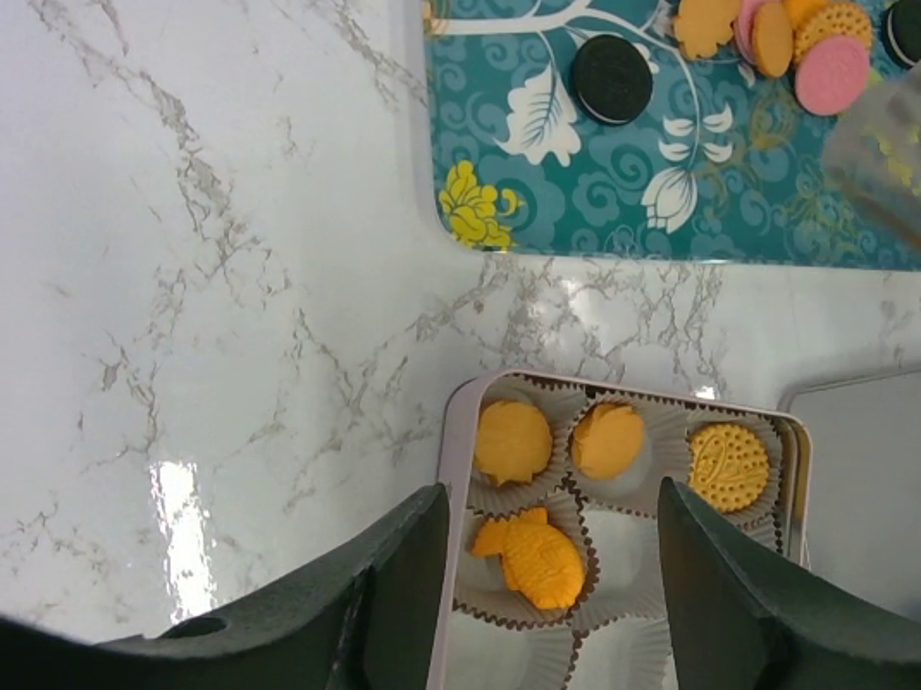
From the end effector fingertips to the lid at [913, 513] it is 0.39 metres.
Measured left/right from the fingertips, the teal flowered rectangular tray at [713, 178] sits 0.09 metres right.
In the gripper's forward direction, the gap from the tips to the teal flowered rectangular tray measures 0.28 metres.
